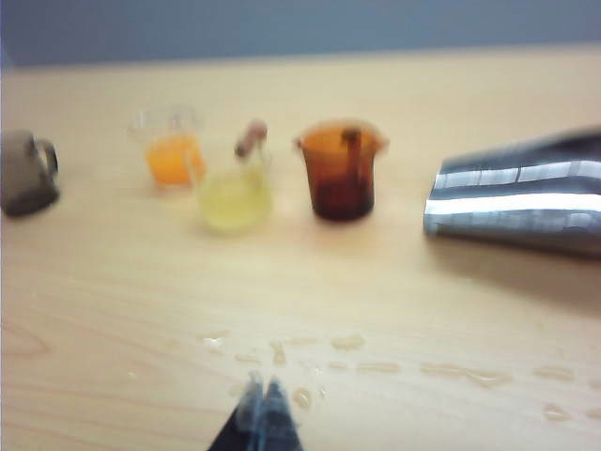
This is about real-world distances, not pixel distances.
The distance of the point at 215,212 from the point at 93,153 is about 0.23 m.
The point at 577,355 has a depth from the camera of 0.21 m.
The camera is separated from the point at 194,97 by 0.60 m.
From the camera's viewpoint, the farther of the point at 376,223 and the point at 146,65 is the point at 146,65.
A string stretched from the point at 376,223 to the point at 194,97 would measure 0.39 m.
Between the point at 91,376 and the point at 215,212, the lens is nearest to the point at 91,376.
